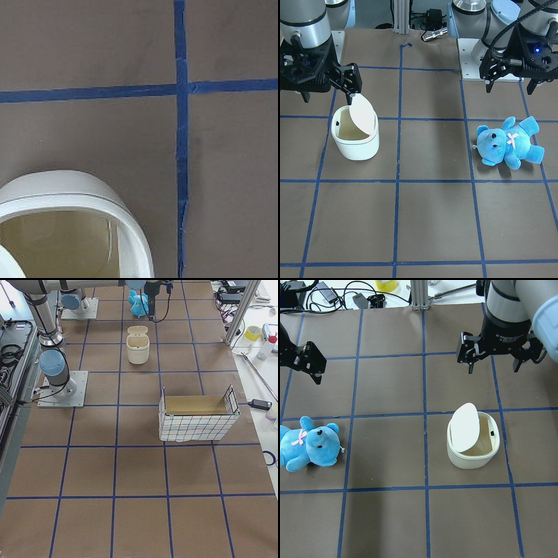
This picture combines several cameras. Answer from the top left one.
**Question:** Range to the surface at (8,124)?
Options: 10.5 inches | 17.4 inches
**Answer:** 17.4 inches

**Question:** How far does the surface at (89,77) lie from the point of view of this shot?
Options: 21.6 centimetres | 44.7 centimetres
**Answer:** 44.7 centimetres

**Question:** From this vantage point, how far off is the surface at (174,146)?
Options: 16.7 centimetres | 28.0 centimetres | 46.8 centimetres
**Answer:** 46.8 centimetres

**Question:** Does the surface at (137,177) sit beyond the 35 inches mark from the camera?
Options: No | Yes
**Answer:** No

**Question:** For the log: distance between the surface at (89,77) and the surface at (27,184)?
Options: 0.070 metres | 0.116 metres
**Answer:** 0.116 metres

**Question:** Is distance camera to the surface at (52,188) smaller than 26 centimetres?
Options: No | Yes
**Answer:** No

